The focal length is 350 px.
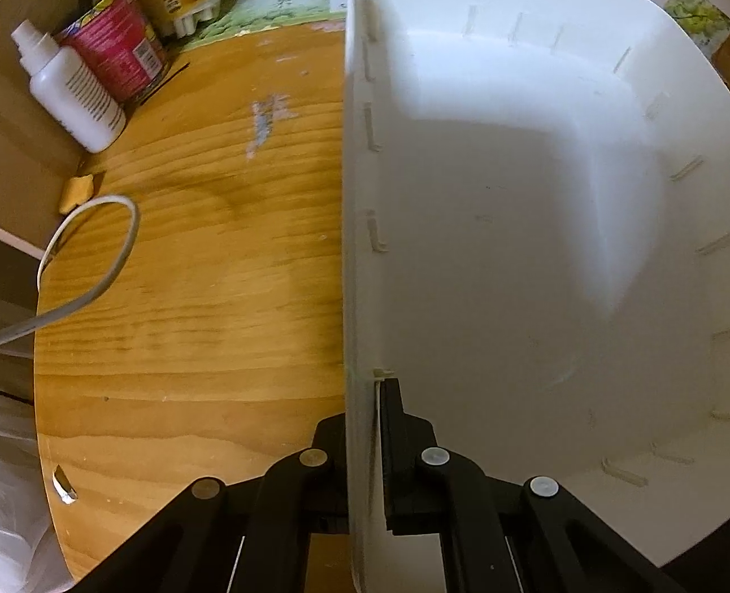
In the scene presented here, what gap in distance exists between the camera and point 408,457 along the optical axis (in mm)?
78

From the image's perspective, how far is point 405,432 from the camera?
0.088 meters

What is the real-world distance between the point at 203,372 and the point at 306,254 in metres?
0.080

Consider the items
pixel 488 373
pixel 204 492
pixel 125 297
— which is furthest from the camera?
pixel 125 297

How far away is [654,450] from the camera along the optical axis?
0.132 meters

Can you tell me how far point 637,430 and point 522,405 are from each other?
80 millimetres

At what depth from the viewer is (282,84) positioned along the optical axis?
0.668 feet

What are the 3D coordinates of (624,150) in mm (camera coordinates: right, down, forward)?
(177, -101, 174)

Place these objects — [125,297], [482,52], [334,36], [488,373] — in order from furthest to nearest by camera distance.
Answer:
[334,36] → [482,52] → [125,297] → [488,373]

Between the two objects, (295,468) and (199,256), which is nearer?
(295,468)

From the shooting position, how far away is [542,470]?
0.439 feet

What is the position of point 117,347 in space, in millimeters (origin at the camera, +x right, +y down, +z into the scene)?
(-144, 29, 164)

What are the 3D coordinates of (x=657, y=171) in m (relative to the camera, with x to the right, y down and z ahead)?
(0.209, -0.091, 0.171)

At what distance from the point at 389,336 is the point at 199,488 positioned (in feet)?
0.339

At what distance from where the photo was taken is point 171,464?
14.8 centimetres

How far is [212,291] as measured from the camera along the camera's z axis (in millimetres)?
169

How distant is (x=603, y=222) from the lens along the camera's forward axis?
16.2 centimetres

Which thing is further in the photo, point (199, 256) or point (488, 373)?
point (199, 256)

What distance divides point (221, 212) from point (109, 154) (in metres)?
0.135

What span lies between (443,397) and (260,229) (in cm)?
12.4

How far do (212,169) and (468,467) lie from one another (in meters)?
0.203

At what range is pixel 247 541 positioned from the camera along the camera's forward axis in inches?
2.02

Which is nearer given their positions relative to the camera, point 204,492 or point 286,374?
point 204,492
